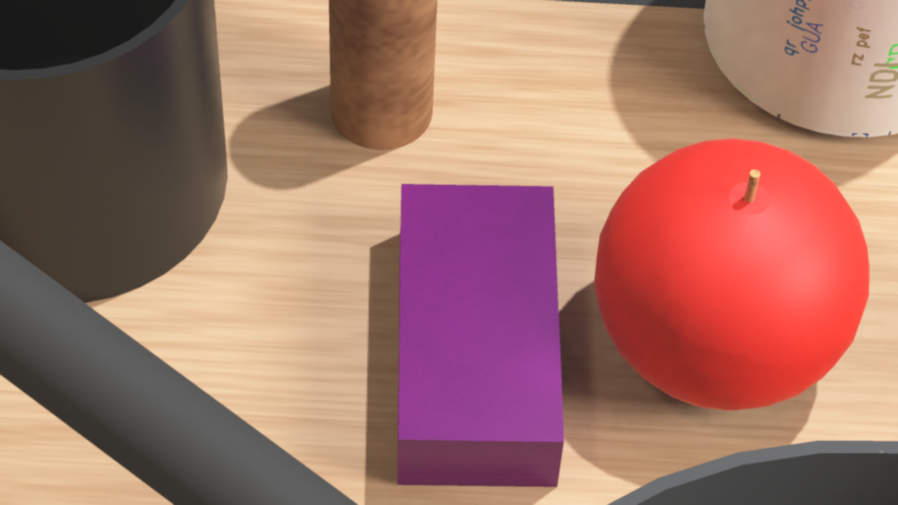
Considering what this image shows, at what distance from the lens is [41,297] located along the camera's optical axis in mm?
442

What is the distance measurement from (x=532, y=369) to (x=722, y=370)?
0.166 feet

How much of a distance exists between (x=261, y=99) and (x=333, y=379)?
0.329ft

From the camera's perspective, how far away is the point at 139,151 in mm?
563

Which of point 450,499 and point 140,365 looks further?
point 450,499

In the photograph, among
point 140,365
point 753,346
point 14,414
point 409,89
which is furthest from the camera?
point 409,89

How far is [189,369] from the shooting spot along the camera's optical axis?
0.592m

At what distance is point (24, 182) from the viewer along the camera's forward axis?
1.833ft

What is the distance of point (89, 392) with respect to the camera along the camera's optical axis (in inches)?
17.16

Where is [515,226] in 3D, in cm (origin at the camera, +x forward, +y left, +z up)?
(59.6, -1.8, 0.7)

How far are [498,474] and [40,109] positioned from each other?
150mm

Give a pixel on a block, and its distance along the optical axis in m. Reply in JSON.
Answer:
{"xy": [478, 337], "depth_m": 0.574}

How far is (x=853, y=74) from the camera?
2.027ft

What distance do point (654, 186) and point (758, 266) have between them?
0.036 m

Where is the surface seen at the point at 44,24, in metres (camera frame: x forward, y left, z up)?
(0.638, 0.118, 0.066)

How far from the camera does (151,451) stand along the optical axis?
0.434 metres

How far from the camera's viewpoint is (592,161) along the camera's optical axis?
0.639 m

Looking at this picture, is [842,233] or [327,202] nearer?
[842,233]
